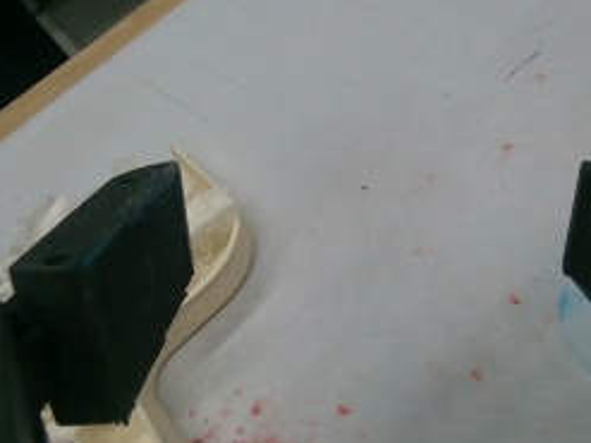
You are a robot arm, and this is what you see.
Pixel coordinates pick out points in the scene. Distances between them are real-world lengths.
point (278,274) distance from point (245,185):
6.1 centimeters
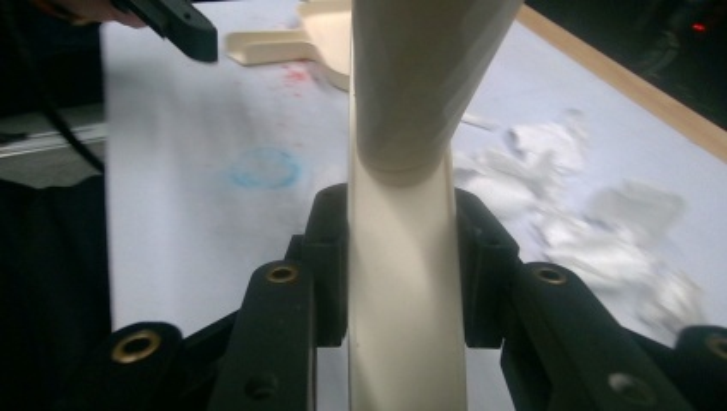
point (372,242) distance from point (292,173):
19.9 centimeters
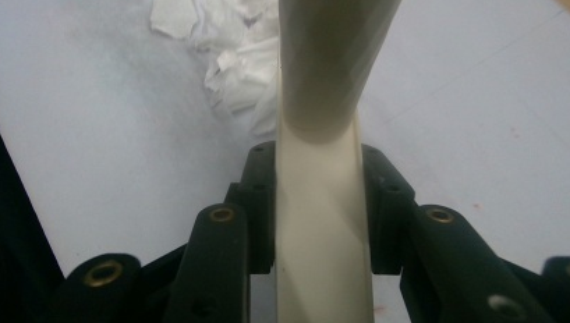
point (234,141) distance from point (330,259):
13.5 centimeters
